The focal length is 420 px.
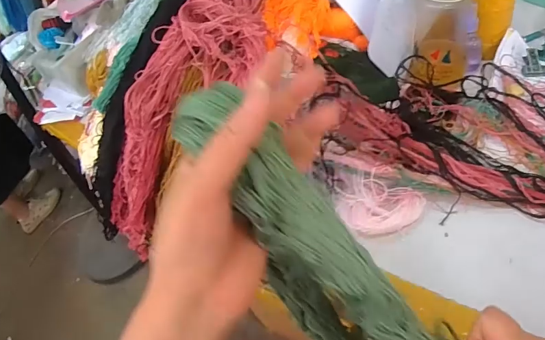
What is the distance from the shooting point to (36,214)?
1548mm

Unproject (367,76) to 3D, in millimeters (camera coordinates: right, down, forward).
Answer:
(119, -126, 543)

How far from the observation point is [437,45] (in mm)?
532

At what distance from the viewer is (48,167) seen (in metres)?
1.776

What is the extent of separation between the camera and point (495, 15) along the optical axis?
544 mm

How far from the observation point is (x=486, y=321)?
24.9 cm

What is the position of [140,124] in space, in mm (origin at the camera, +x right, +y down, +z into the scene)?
(-145, -53, 440)

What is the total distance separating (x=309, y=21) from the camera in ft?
1.612

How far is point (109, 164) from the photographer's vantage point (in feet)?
1.743

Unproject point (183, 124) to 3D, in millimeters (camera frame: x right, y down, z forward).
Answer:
(-55, -29, 252)

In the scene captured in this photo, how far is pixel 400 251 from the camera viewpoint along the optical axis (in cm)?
42.0

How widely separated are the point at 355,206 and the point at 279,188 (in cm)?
24.2

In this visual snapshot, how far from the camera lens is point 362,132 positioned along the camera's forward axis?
18.26 inches
